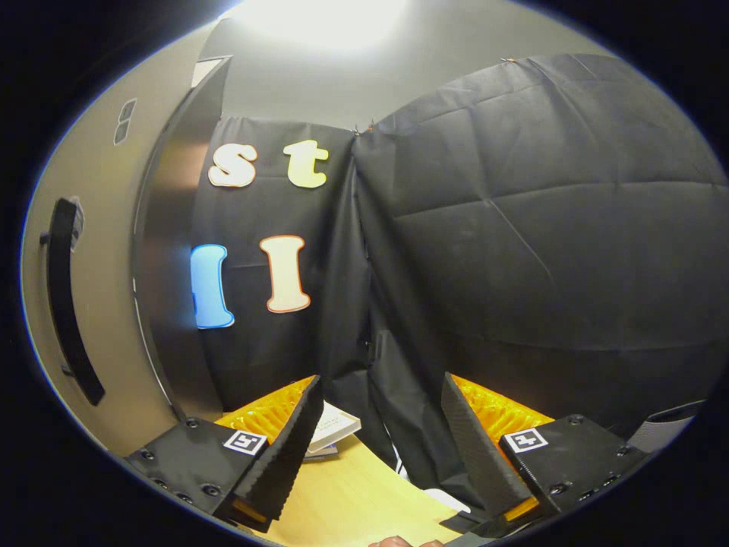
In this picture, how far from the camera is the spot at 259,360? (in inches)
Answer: 29.8
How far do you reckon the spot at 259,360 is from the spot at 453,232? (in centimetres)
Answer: 78.6
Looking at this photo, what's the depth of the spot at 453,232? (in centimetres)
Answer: 56.4
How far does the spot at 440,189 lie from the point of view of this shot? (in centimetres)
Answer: 58.8
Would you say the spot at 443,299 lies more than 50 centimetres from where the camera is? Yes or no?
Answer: yes
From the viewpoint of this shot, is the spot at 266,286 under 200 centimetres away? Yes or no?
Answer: yes
